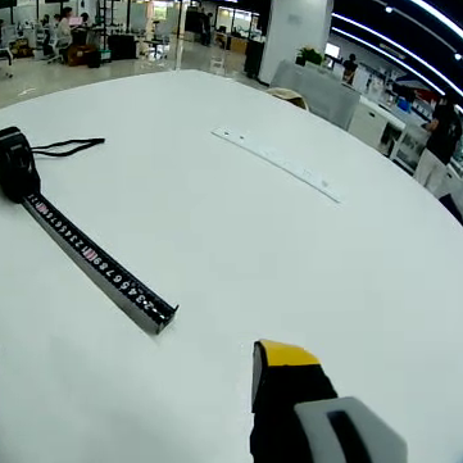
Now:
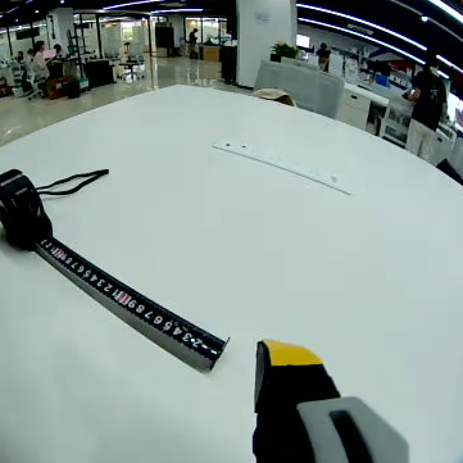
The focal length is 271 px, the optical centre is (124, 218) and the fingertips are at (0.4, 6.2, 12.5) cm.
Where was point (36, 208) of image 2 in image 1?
[27, 164]
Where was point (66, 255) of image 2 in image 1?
[47, 210]
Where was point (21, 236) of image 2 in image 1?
[11, 189]
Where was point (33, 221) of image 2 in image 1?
[24, 176]
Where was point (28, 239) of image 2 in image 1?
[18, 192]
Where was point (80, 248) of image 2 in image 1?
[63, 206]
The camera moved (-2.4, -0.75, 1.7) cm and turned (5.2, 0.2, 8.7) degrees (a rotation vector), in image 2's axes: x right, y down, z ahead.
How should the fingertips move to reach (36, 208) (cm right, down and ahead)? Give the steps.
Same point in image 1: (27, 164)
Lens distortion: too large to triangulate
Depth by eye ≈ 30.8 cm
Right of the camera ≈ -10.4 cm
Down from the camera ≈ -1.2 cm
From the fingertips = (right, down, depth) - fingertips = (-10.4, -1.2, 30.8) - (0.4, 6.2, 12.5) = (-10.8, -7.4, 18.3) cm
Is that point where the fingertips would close? no
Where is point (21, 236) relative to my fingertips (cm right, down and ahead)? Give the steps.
Same point in image 1: (11, 189)
Lens distortion: too large to triangulate
Depth by eye ≈ 31.4 cm
Right of the camera ≈ -12.7 cm
Down from the camera ≈ 2.2 cm
From the fingertips = (right, down, depth) - fingertips = (-12.7, 2.2, 31.4) - (0.4, 6.2, 12.5) = (-13.1, -4.0, 18.9) cm
Is that point where the fingertips would close? no
